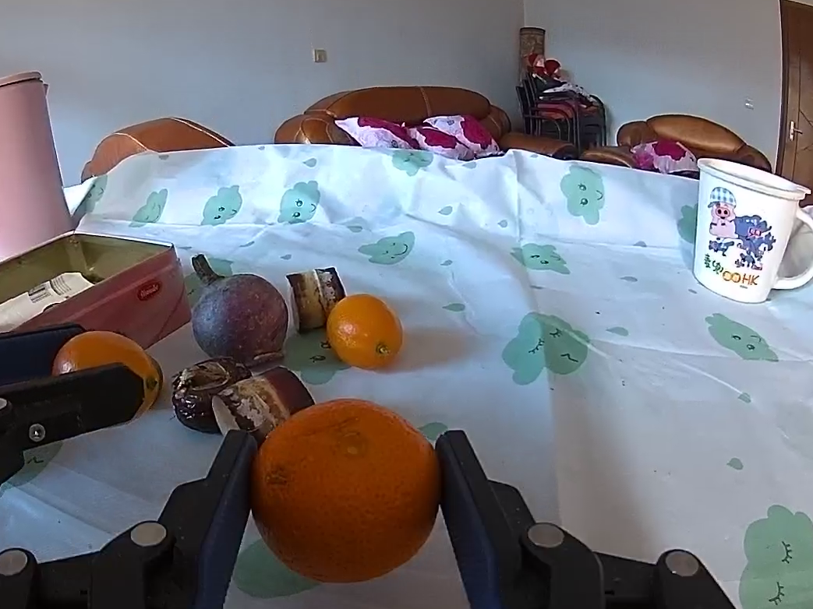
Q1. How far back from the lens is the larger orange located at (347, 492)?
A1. Roughly 9.5cm from the viewpoint.

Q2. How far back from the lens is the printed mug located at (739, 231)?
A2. Roughly 25.7cm from the viewpoint.

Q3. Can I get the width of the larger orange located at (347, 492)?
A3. I'd put it at 4.2cm.

